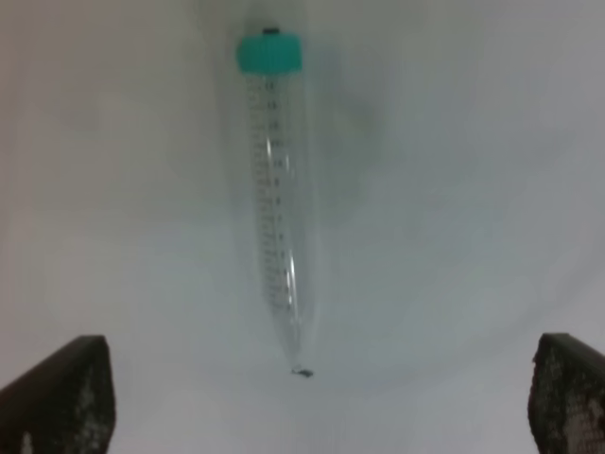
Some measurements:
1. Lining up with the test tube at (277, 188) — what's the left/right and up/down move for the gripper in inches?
Approximately 0.4 inches left and 0.3 inches up.
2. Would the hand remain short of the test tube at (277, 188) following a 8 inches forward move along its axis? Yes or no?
no
